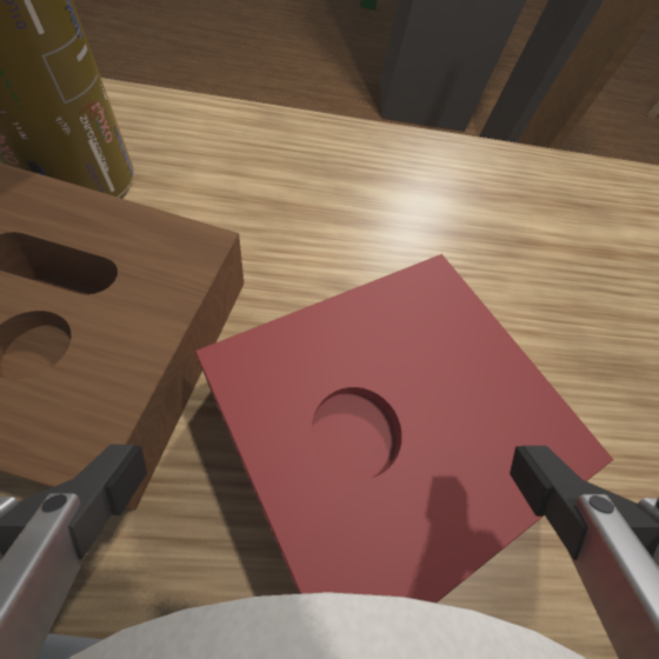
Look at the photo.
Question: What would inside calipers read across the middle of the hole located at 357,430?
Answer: about 0.034 m

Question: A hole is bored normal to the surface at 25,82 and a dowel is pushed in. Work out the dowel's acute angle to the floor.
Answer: about 0°

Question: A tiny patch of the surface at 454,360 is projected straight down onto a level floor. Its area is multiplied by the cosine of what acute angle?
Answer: about 0°

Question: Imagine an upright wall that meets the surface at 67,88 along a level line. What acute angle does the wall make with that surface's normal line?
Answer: about 90°

